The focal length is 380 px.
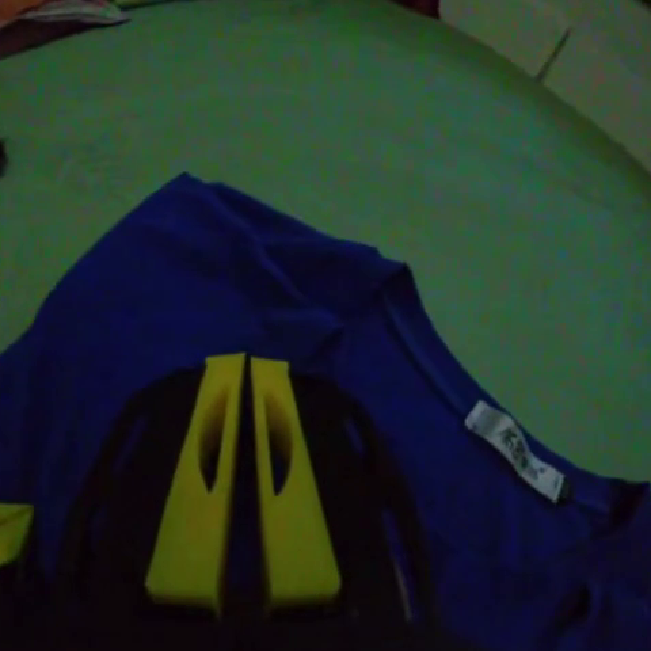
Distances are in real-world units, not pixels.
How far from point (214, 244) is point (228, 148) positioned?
0.177 metres

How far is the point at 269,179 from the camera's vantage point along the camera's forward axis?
0.365 meters

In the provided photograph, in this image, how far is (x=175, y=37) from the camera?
1.936 feet

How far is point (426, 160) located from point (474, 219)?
0.110m

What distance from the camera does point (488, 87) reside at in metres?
0.867

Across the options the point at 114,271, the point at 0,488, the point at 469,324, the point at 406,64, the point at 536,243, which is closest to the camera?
the point at 0,488

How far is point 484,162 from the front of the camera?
54.2 centimetres

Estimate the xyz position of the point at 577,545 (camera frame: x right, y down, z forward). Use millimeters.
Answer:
(204, 158, 231)

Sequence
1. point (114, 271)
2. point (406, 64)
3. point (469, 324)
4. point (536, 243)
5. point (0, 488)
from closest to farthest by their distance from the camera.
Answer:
point (0, 488) < point (114, 271) < point (469, 324) < point (536, 243) < point (406, 64)

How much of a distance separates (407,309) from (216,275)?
5.74 inches

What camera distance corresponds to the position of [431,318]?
319 mm

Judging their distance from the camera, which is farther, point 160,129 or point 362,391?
point 160,129

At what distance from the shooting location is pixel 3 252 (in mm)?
239

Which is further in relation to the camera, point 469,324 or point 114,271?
point 469,324

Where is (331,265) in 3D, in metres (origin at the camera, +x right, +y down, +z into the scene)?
(0.005, -0.045, 0.284)

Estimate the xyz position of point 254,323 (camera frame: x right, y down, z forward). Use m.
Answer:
(-0.047, -0.002, 0.251)

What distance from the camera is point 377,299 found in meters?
0.291

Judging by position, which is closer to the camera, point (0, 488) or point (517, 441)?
point (0, 488)

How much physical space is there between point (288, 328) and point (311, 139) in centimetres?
28.9

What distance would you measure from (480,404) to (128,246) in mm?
279

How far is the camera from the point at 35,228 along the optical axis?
10.28 inches

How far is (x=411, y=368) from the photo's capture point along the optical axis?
0.275 m

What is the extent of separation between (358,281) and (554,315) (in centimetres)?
24.4
